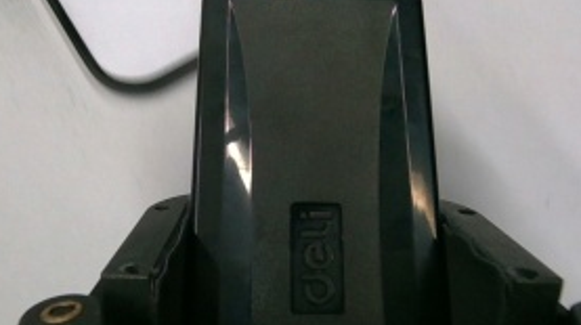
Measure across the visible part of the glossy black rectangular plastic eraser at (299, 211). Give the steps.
Physical size ≈ 4.2 cm
Edges: (194, 211), (437, 211)
Size in pixels = 437 - 194 = 243 px
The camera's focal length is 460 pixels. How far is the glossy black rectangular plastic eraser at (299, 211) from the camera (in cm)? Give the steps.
Depth = focal length * physical size / size in pixels = 460 * 4.2 / 243 = 8.0 cm
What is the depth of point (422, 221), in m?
0.078
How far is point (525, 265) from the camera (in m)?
0.064
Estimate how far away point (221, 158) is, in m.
0.082
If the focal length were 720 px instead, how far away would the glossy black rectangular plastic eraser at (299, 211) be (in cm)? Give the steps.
Depth = focal length * physical size / size in pixels = 720 * 4.2 / 243 = 12.4 cm
